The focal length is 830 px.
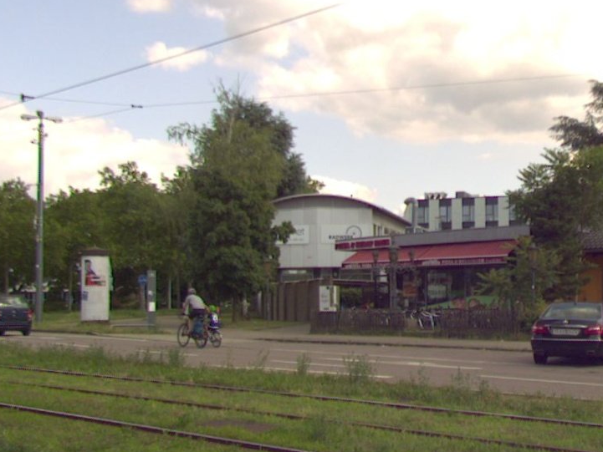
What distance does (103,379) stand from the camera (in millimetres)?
16144

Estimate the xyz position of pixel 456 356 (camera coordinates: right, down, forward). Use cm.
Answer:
(437, 356, 2298)

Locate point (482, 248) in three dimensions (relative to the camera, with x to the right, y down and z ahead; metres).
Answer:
(7.37, 0.86, 33.15)

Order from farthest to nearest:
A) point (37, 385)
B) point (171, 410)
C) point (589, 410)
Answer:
point (37, 385)
point (171, 410)
point (589, 410)

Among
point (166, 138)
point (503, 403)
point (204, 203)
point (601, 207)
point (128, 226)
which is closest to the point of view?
point (503, 403)

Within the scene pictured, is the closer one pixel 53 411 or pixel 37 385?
pixel 53 411

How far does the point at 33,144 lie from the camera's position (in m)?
46.0

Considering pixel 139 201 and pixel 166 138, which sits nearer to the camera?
pixel 166 138

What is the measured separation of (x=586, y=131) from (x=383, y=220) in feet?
66.9

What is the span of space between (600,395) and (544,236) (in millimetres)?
19206

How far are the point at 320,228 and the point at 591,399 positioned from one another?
57609 mm

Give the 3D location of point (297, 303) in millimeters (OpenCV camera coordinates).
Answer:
(-94, 4337, 48550)

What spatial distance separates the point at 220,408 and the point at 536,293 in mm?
19295

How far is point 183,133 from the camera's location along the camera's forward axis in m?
50.4

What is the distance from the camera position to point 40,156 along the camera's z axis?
45933 millimetres

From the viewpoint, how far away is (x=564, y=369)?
17538 millimetres

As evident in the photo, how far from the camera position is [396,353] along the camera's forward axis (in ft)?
79.9

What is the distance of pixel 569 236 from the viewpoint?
99.2 feet

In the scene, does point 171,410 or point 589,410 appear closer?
point 589,410

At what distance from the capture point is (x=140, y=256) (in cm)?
7191

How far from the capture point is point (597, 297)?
3353 centimetres

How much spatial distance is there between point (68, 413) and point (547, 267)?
66.3 feet

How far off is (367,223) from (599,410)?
58892 mm
